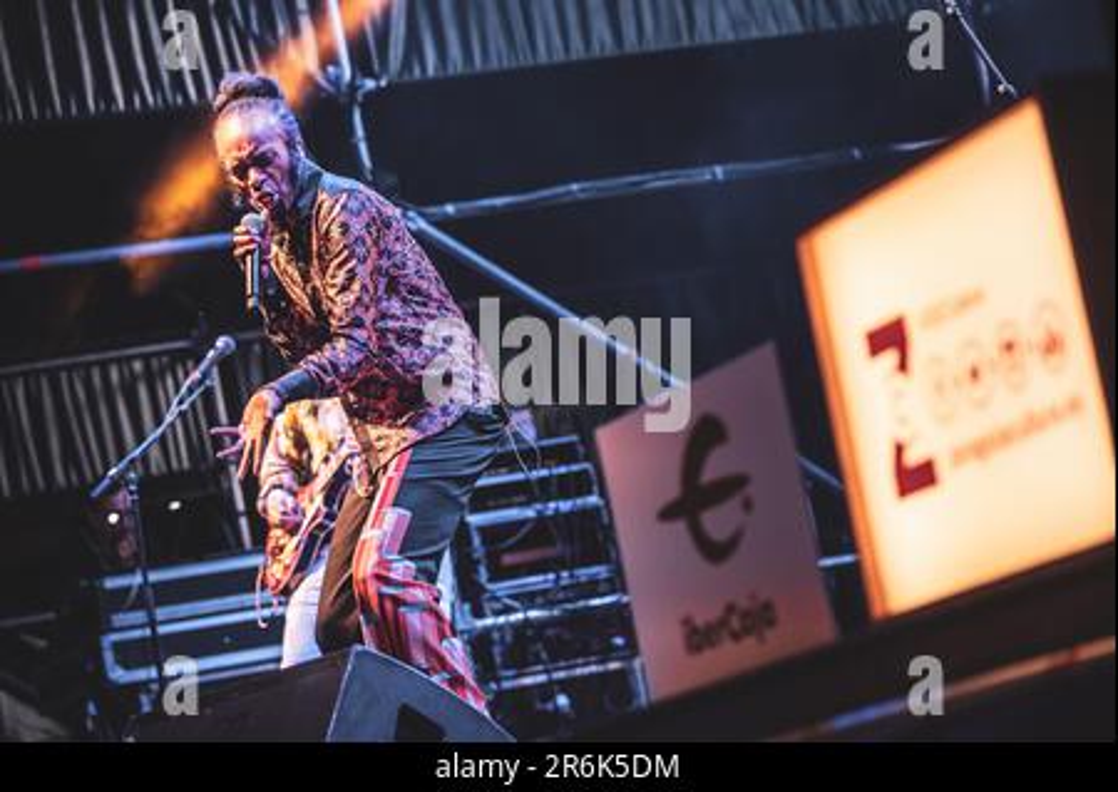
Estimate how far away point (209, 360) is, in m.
7.195
